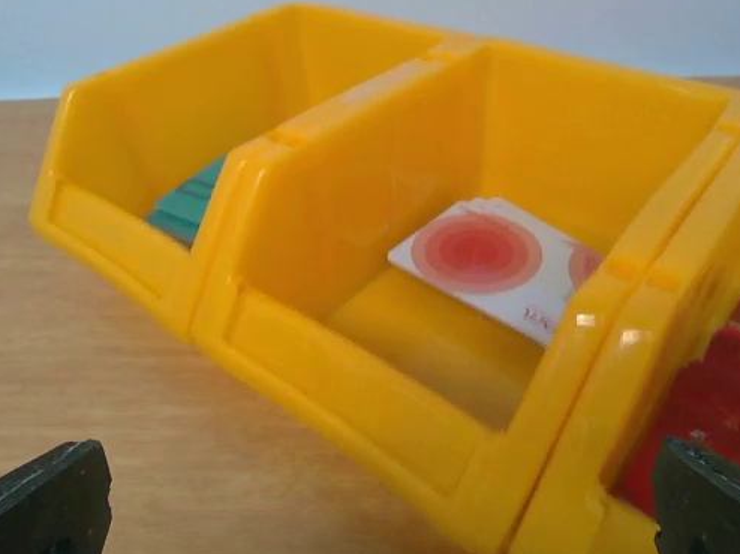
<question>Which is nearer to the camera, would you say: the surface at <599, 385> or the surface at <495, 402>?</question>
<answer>surface at <599, 385></answer>
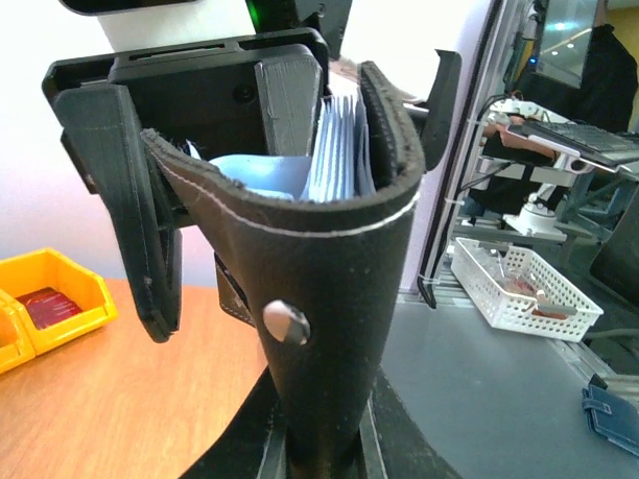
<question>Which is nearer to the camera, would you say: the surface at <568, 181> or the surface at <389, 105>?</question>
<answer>surface at <389, 105></answer>
